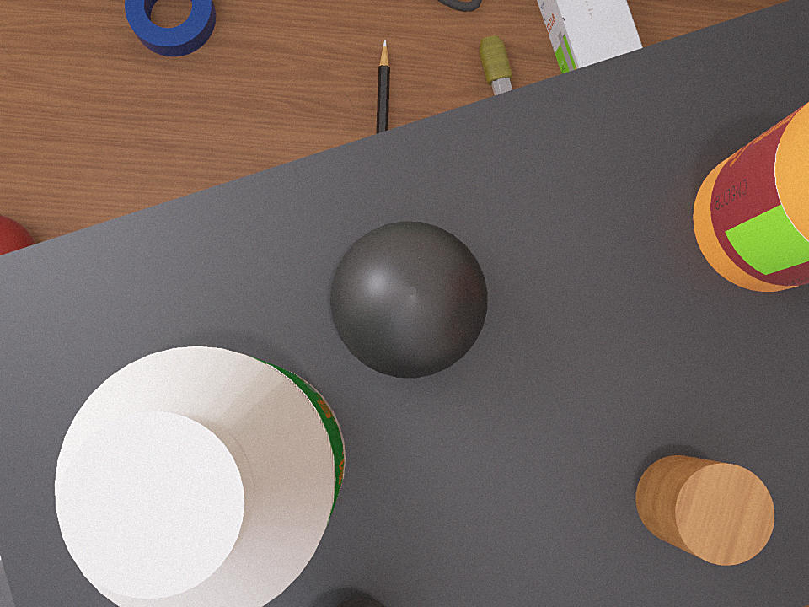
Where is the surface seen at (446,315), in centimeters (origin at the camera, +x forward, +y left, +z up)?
(24.0, -1.1, -0.3)

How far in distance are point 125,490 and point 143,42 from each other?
54.2 cm

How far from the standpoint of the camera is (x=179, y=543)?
153 millimetres

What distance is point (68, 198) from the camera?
636 millimetres

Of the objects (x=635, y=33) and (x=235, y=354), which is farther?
(x=635, y=33)

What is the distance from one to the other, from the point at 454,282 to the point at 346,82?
1.436 feet

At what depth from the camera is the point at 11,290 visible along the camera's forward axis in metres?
0.277

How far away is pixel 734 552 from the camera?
0.785 feet

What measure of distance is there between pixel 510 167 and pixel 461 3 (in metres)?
0.402

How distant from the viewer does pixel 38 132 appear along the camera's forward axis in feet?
2.099

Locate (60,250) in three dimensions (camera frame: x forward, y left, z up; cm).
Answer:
(27.8, 10.1, 1.5)

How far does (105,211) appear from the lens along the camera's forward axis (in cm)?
63.6

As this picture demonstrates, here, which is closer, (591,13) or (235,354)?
(235,354)

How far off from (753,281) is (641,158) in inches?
1.95

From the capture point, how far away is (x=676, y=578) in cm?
27.4

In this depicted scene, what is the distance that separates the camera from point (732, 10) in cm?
66.4

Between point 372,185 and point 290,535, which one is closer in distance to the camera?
point 290,535
